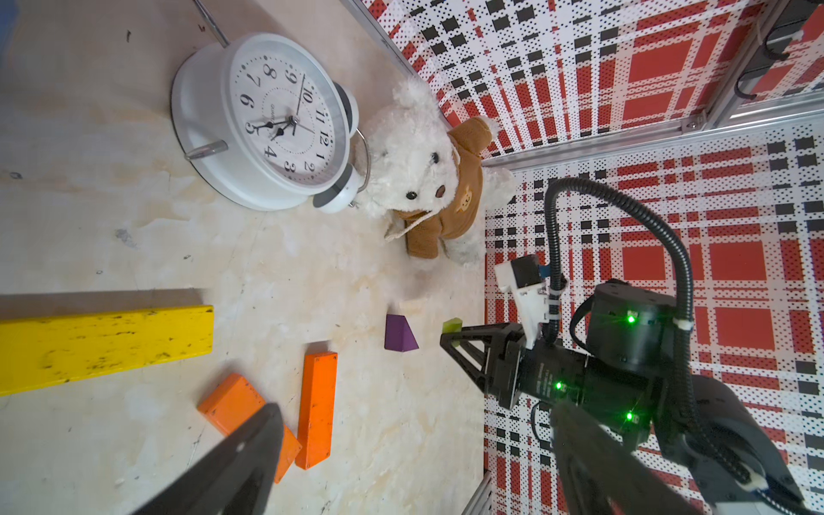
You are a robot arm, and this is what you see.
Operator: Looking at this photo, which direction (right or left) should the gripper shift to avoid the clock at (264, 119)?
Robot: Right
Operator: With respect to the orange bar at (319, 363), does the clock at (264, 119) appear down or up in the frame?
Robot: Up
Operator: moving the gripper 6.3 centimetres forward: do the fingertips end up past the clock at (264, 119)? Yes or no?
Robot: No
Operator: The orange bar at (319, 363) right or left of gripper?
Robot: Left
